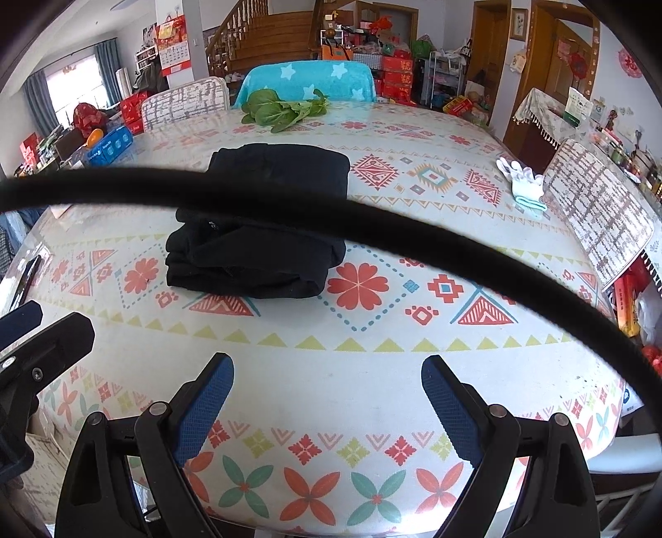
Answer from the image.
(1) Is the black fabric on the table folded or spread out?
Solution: Folded
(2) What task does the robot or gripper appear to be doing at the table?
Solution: It seems to be folding or stacking black clothing.
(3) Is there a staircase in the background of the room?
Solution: Yes, a wooden staircase is visible at the back.
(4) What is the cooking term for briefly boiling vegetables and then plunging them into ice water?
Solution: Blanching
(5) Find the depth of the point at 473,103. Measure in millimetres.
Solution: 2216
(6) Depth to the point at 482,222, please. Measure in millimetres.
Solution: 281
